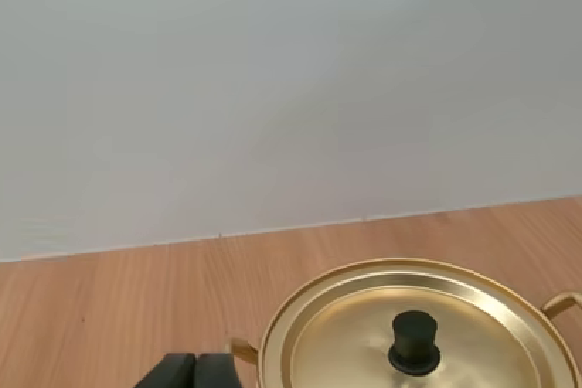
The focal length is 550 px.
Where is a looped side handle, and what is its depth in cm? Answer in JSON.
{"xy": [567, 299], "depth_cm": 31.0}
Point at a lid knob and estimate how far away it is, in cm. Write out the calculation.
Pixel: (412, 353)
Edge pixels: (414, 310), (414, 374)
Size in pixels = 374 - 310 = 64 px
True size ~ 3.3 cm
Depth = focal length * true size / size in pixels = 550 * 3.3 / 64 = 28.4 cm
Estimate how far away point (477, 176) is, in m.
0.509
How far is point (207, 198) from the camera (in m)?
0.501
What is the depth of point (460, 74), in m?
0.447
